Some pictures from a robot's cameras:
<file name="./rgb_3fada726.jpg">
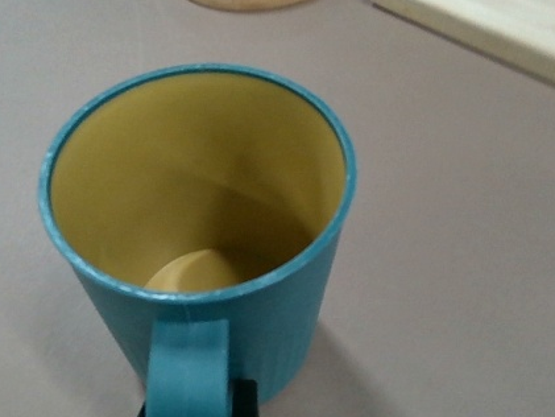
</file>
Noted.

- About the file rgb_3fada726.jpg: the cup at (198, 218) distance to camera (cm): 19.3
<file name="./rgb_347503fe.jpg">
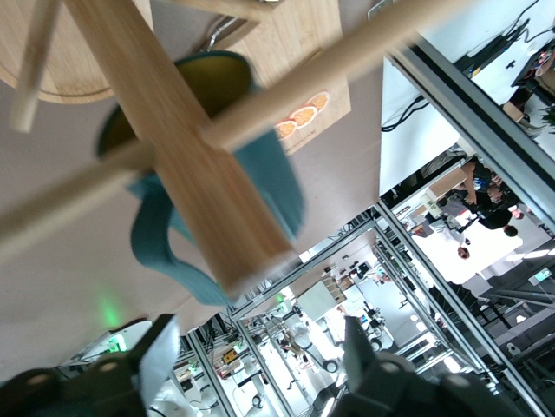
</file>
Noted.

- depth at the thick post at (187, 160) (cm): 9.9
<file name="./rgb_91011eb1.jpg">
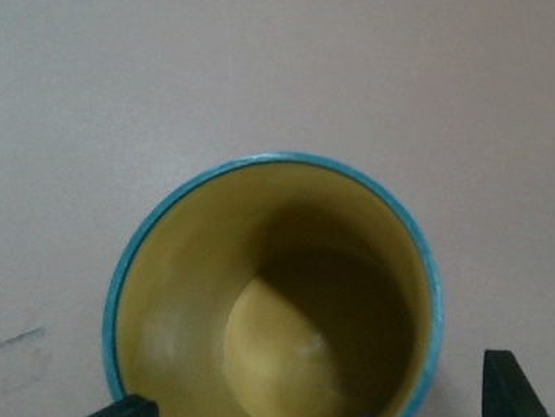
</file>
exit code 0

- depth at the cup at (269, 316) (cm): 21.6
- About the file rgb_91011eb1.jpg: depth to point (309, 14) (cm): 34.3
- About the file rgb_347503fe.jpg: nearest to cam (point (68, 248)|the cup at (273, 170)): cup at (273, 170)
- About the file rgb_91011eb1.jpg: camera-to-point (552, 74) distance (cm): 28.0
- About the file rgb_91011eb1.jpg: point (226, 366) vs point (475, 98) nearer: point (226, 366)
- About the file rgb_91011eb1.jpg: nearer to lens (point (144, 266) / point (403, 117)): point (144, 266)
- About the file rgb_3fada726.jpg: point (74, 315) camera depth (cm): 21.7
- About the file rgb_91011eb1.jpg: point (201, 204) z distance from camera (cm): 17.6
